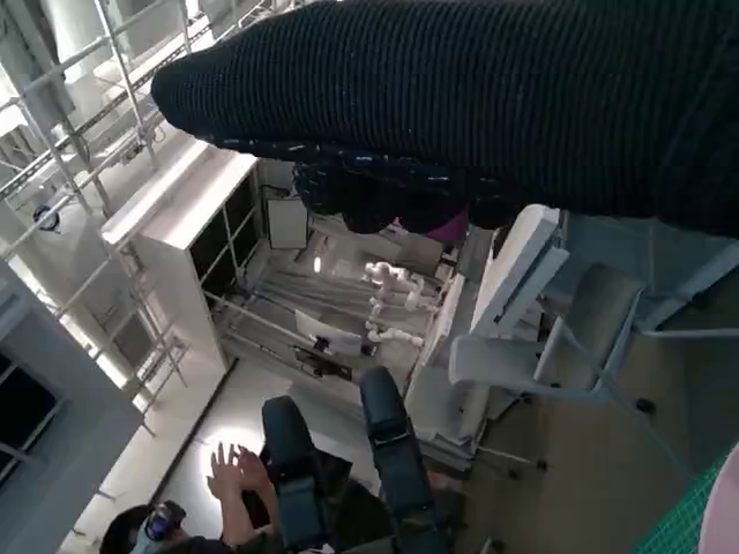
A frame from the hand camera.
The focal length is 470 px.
How far does the camera sit from the spot at x=598, y=224?
about 5.3 feet

